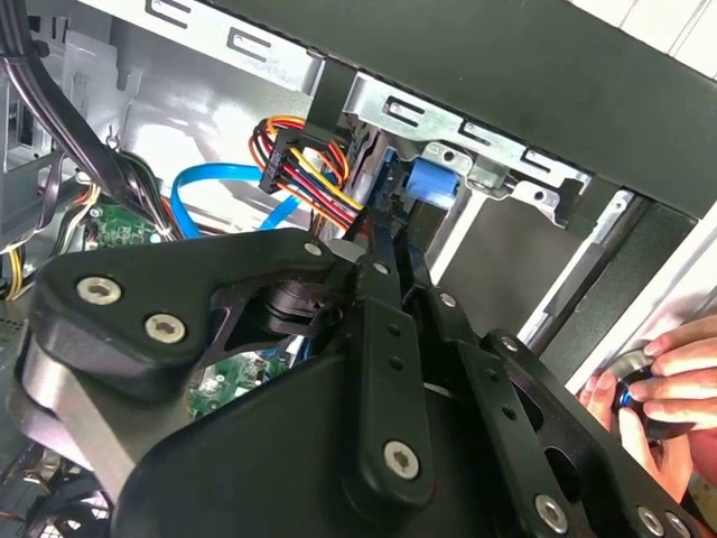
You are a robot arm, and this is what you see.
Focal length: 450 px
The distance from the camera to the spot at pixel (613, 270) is 15cm.
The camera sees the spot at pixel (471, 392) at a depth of 9cm.
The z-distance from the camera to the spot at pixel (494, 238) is 26cm.
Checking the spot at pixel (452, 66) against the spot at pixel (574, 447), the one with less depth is the spot at pixel (574, 447).
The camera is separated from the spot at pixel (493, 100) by 13cm.
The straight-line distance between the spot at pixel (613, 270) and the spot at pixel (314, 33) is 12cm.
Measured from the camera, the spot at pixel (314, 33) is 12cm away.
